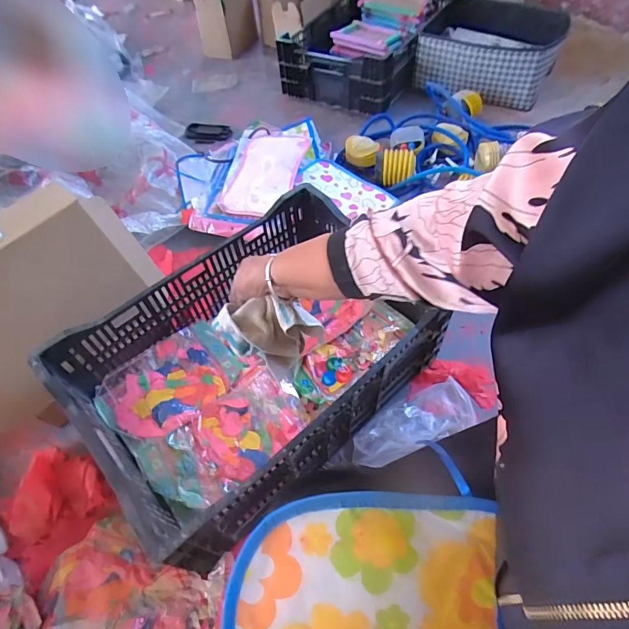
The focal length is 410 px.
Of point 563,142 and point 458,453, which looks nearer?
point 563,142

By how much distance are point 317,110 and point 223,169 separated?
0.535 m

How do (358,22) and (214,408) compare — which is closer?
(214,408)

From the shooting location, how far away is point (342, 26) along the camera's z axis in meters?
1.598

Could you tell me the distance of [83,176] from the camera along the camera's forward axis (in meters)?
1.285

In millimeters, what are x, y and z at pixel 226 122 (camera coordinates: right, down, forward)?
(-320, -693, 1529)

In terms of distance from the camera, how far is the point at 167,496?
25.61 inches

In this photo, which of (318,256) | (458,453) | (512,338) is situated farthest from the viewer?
(318,256)

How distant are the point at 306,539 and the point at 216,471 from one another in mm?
446

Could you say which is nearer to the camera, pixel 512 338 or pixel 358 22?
pixel 512 338

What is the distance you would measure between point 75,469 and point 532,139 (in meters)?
0.867

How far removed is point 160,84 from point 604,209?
2047 mm

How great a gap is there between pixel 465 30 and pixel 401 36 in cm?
22.5

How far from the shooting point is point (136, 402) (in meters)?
0.750

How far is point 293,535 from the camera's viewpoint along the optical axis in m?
0.272

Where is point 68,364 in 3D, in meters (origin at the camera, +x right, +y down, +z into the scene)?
(-0.419, 0.088, 0.700)

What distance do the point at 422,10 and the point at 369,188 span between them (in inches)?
35.80

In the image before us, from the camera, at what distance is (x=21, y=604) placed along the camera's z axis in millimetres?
585

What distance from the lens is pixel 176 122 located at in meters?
1.561

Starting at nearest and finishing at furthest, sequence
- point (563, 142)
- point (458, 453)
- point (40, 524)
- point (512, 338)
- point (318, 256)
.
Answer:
point (563, 142)
point (512, 338)
point (458, 453)
point (318, 256)
point (40, 524)

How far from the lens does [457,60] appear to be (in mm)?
1366

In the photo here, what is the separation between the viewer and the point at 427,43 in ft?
4.571

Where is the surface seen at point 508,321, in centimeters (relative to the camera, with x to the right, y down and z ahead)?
(12.5, 0.5, 26.3)
